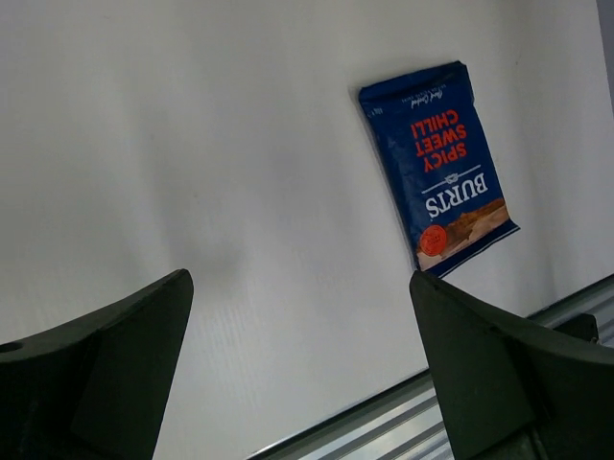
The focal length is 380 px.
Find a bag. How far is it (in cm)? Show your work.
Position in the image: (420, 114)
Edges: (409, 73), (470, 257)
Size in the image = √((470 − 409)² + (257 − 73)²) = 194 px
Real size ≈ 19.0 cm
Distance = focal length × real size ÷ size in the image = 380 × 19.0 ÷ 194 = 37.2 cm
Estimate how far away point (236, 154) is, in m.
0.298
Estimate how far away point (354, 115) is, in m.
0.343
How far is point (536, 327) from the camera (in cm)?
9.0
